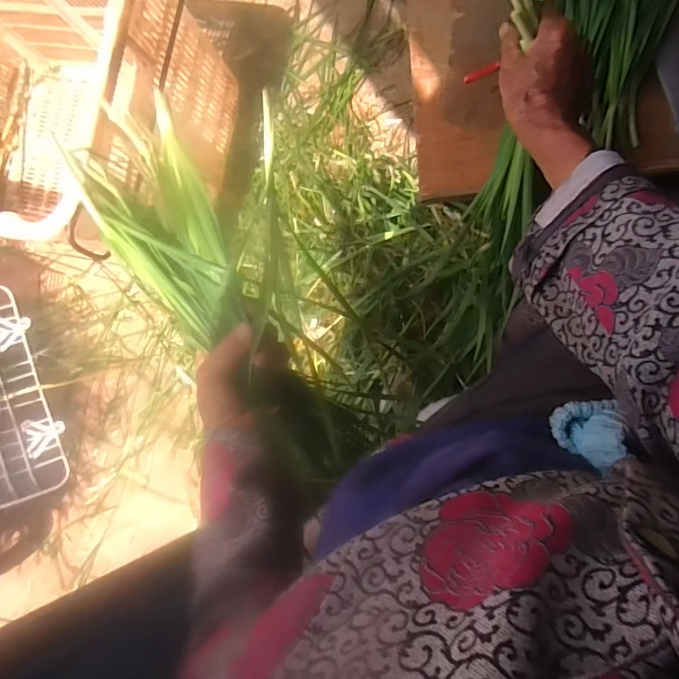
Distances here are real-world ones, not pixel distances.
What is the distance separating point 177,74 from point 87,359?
0.64m

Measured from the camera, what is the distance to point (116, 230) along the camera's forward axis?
1.434ft

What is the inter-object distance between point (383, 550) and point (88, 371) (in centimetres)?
105.2

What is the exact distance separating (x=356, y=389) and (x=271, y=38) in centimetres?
81.5

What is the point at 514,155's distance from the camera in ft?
1.59

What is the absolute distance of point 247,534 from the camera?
41.6cm

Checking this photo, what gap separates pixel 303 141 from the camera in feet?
3.19

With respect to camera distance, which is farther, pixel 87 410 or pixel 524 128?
pixel 87 410

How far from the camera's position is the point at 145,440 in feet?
3.49

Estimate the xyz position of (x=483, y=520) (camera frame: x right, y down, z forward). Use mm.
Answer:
(77, 96, 243)

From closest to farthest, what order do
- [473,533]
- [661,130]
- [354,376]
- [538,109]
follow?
1. [473,533]
2. [538,109]
3. [661,130]
4. [354,376]

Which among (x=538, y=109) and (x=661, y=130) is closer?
(x=538, y=109)

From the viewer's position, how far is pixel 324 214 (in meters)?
0.91

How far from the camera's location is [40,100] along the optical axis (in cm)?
121.6

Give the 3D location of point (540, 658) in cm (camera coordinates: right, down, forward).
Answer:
(7.7, 12.1, 17.2)

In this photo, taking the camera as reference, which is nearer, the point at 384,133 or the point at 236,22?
the point at 384,133

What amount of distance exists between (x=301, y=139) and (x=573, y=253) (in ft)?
2.46

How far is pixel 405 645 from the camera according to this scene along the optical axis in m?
0.20

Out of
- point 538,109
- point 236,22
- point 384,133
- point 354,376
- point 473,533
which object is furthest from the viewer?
point 236,22

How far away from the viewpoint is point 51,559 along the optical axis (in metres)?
1.11

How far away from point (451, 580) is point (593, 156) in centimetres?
32.2

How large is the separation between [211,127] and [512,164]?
2.266 feet

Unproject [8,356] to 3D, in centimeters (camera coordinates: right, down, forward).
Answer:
(-66.5, 3.7, 100.3)
